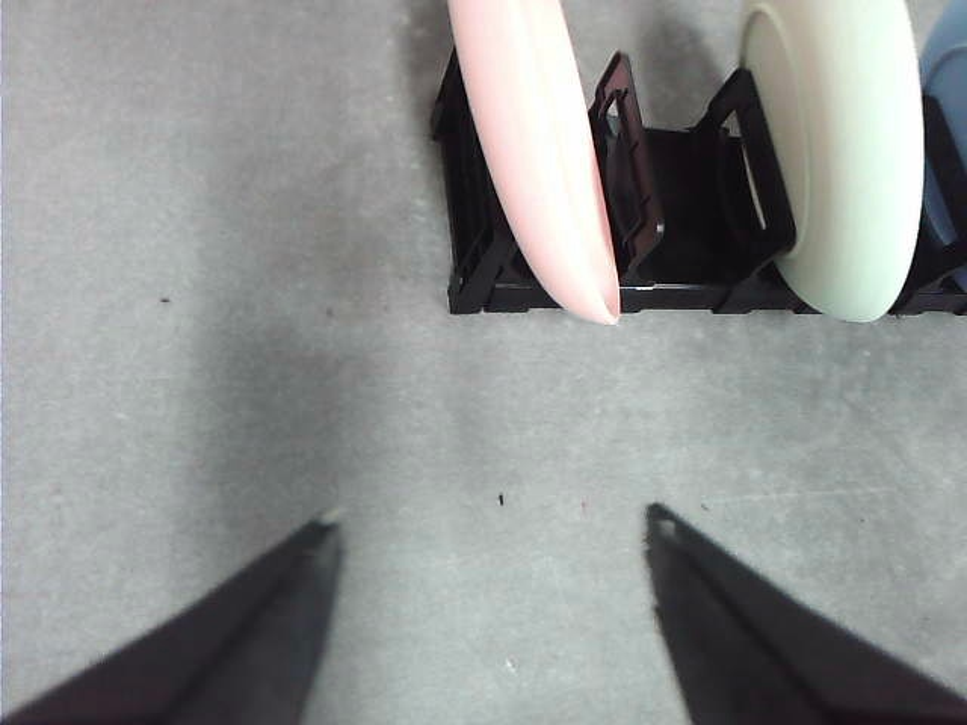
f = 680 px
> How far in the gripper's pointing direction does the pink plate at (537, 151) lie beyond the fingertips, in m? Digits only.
0.132
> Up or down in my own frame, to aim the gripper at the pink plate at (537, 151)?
up
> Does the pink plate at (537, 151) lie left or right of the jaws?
right
